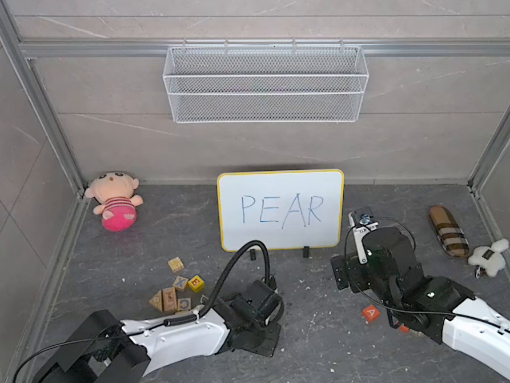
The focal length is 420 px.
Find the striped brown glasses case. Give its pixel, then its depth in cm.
(450, 235), 107.9 cm
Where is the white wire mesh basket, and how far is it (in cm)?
(195, 92), 95.6 cm
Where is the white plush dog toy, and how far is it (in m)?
(489, 260), 1.026 m
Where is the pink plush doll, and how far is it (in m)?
(114, 193), 1.118 m
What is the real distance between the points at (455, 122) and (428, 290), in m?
0.700
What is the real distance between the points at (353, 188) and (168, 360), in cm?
84.5
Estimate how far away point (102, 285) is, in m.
1.018
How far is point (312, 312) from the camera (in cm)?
97.2
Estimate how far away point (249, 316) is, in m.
0.708
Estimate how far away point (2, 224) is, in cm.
91.5
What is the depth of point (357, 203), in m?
1.192
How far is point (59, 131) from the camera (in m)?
1.106
